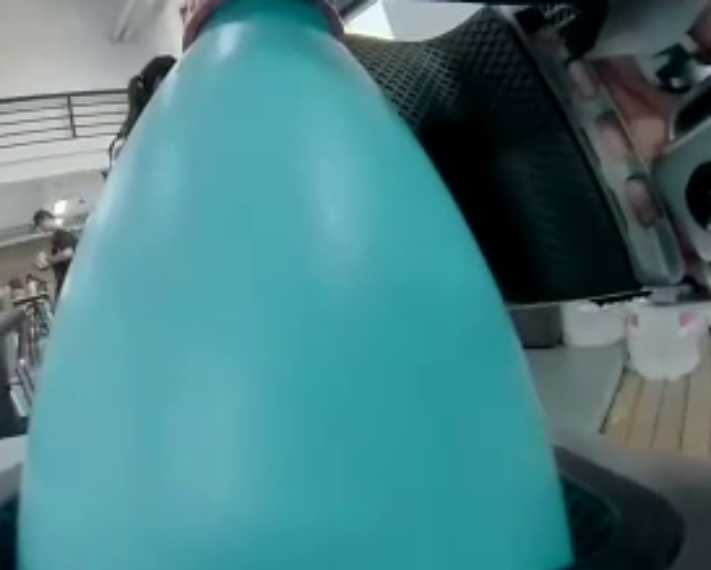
What's the difference between how far the spot at pixel (118, 53) is and how far the spot at pixel (22, 16) is from the camera?
1.27 m
What's the difference between how far the spot at pixel (102, 42) is and how far the spot at pixel (9, 100) is from the camera?
0.78 m
What's the difference between how far the spot at pixel (134, 19) is and how far the spot at pixel (3, 409) is from the camera?
3.93 m
Give me the depth of the spot at pixel (1, 35).
3.42 m
Taking depth into account, what's the distance between the spot at pixel (9, 100) and the spot at pixel (3, 409)?
5.77 m
What's the straight distance from the spot at pixel (102, 42) over to the spot at pixel (1, 35)?
1.53 m
Estimate, in the real 3D scene, the distance from the spot at pixel (22, 16) to the spot at pixel (134, 19).
1.68 m
